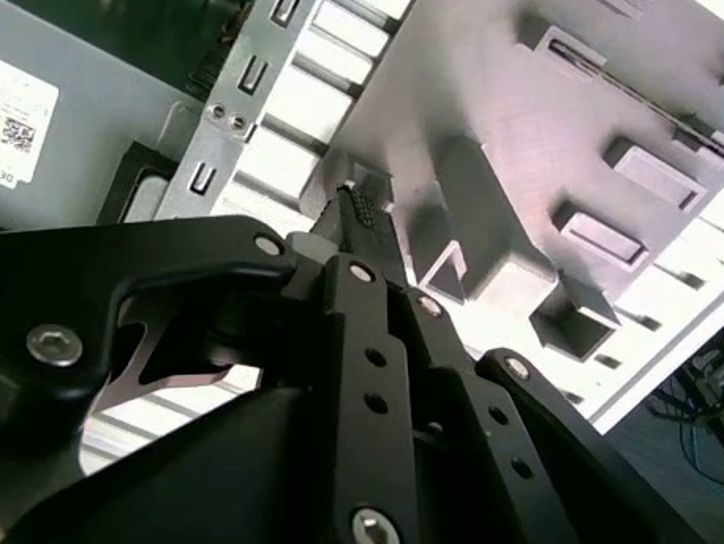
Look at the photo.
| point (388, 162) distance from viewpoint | 372 mm |
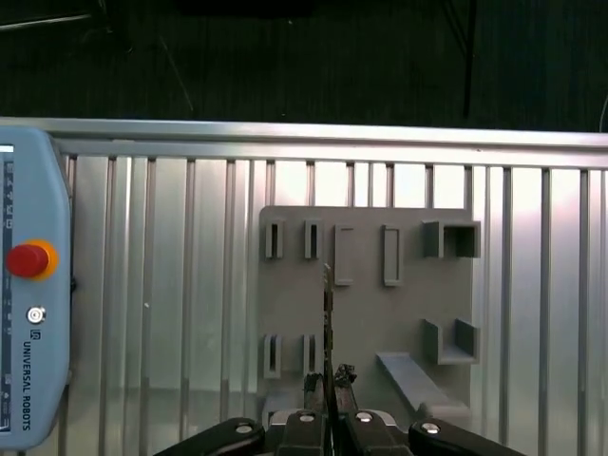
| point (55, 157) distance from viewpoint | 344 mm |
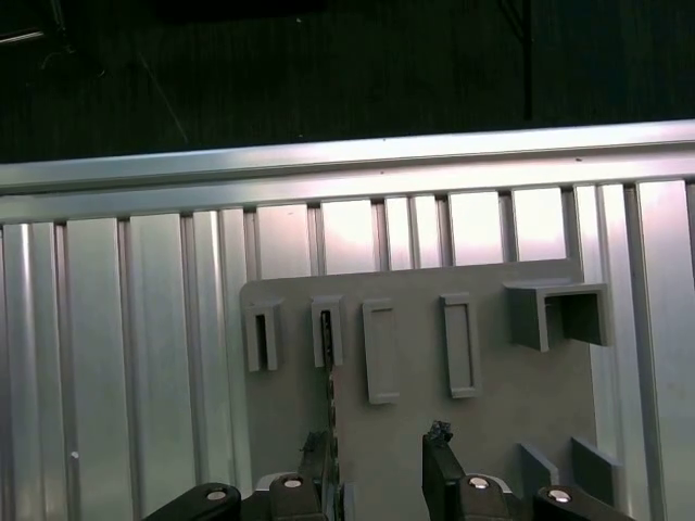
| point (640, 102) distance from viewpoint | 1097 mm |
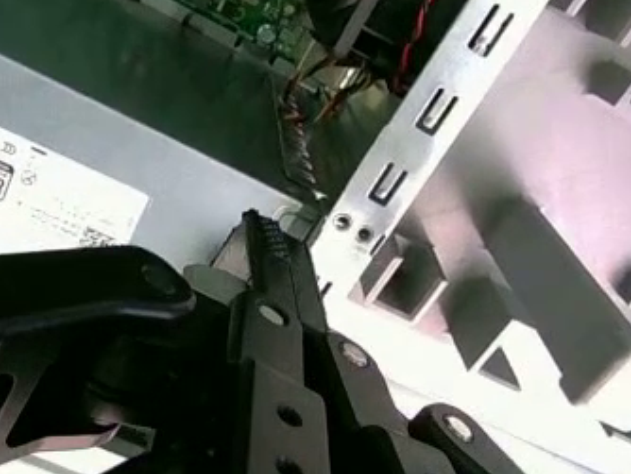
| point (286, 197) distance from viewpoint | 217 mm |
